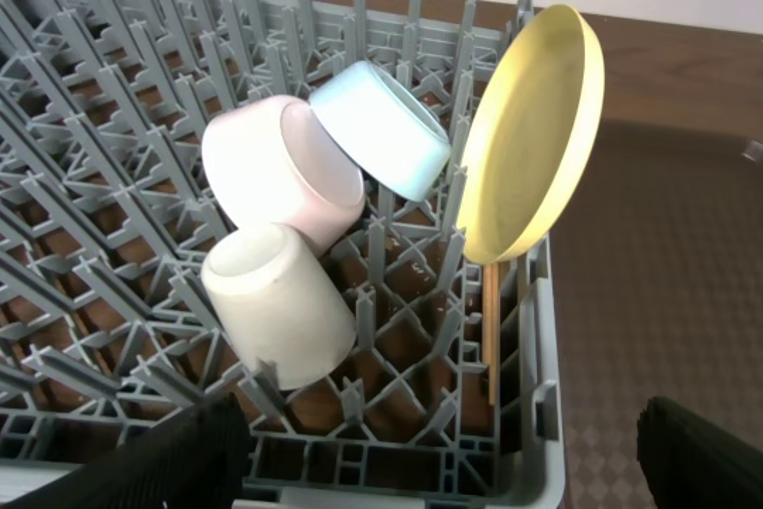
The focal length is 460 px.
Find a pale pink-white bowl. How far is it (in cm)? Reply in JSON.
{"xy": [284, 177], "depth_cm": 27.8}
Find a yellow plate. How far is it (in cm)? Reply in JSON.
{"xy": [534, 126], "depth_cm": 35.0}
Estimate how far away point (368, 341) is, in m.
0.325
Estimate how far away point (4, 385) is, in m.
0.274
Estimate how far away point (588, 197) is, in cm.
45.0
